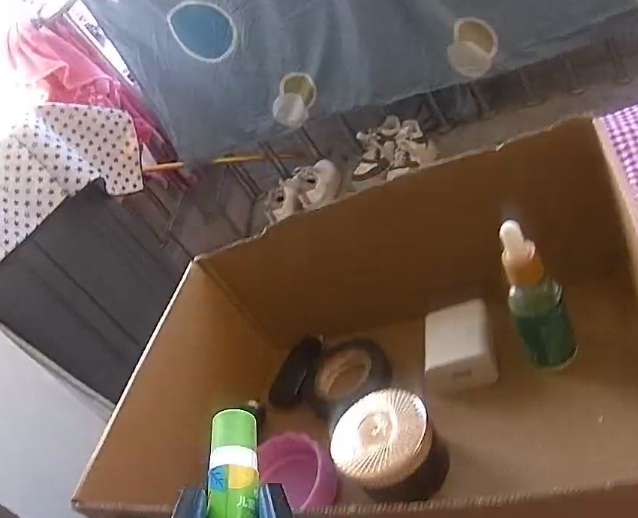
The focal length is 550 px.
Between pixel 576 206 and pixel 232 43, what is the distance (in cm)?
143.7

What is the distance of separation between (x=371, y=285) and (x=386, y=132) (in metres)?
1.245

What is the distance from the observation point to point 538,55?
135.4 centimetres

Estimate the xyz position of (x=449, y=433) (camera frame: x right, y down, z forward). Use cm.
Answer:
(8.0, 10.1, 32.0)

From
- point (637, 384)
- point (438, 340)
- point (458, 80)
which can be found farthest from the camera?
point (458, 80)

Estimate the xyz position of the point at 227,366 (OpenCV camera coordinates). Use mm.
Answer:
(-68, 81, 415)

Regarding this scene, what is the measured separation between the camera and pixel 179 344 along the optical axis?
38.1 centimetres

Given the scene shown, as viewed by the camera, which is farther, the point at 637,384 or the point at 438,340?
the point at 438,340

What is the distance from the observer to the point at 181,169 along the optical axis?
1926mm

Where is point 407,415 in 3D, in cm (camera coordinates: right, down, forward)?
(4.9, 8.2, 29.2)

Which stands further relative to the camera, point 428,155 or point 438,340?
point 428,155

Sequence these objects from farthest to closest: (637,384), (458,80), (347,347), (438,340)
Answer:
(458,80)
(347,347)
(438,340)
(637,384)

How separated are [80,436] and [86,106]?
2.624 ft

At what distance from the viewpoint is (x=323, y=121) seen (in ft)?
5.657

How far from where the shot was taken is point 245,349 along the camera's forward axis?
1.430ft

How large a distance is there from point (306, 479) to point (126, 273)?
3.544 ft

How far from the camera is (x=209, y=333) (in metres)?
0.407

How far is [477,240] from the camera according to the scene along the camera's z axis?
349mm

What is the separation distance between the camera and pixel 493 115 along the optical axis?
154.8 centimetres

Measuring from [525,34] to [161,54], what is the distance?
1.050m

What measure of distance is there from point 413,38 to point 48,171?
975 mm

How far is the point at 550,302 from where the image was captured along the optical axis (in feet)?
0.947

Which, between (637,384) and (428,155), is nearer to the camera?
(637,384)
